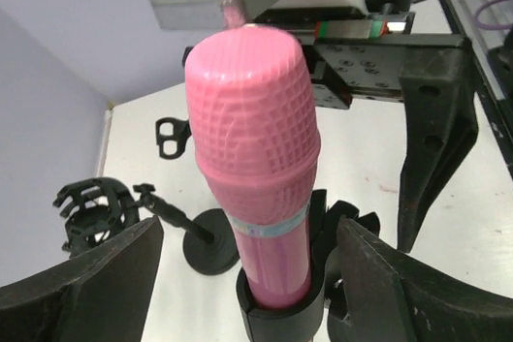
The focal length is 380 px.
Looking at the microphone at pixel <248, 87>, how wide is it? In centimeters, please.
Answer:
3.6cm
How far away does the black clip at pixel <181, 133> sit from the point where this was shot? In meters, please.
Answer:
0.489m
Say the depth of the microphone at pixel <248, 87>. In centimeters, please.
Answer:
9.7cm
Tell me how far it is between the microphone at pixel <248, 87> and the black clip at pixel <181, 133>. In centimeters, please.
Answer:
40.7cm
